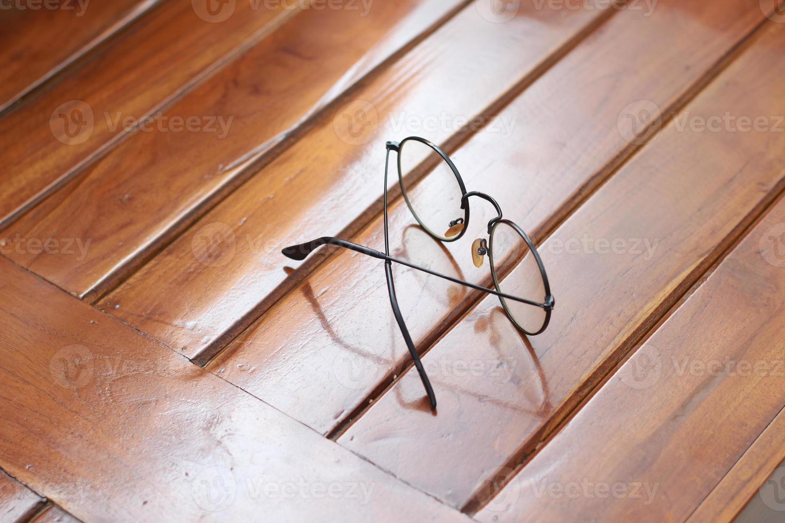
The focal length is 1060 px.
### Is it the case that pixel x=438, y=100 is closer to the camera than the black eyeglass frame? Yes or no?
no

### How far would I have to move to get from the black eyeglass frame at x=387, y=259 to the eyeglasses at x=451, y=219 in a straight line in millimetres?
43 millimetres

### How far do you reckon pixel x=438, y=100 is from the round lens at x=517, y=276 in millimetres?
153 millimetres

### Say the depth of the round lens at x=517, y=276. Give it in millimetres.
461 millimetres

